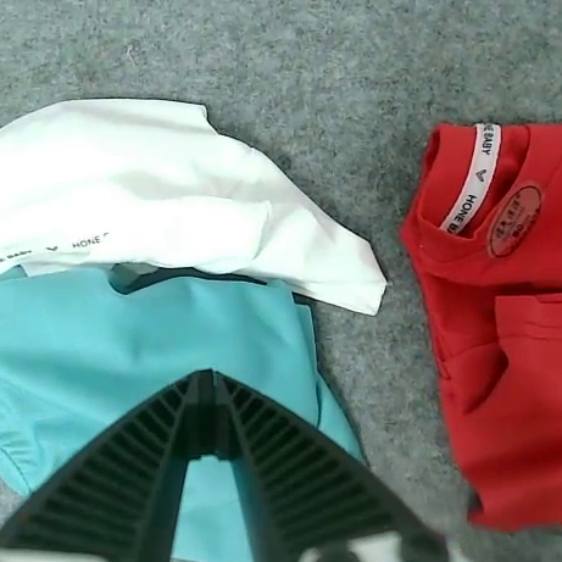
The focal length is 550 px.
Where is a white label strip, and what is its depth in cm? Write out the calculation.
Location: (479, 179)
Opposite edges: (455, 233), (493, 124)
Span in the image = √((493 - 455)² + (233 - 124)²) = 115 px
Real span ≈ 5.0 cm
Distance from the camera = focal length × real span / span in the image = 550 × 5.0 / 115 = 23.9 cm
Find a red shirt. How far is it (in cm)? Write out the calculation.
Location: (528, 279)
Opposite edges: (519, 126), (519, 527)
Span in the image = 527 - 126 = 401 px
Real span ≈ 18.1 cm
Distance from the camera = focal length × real span / span in the image = 550 × 18.1 / 401 = 24.8 cm
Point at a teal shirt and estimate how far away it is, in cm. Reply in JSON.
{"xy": [26, 366], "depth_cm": 21.0}
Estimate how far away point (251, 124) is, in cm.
27.6
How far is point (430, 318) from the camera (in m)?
0.258
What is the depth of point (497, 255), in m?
0.245
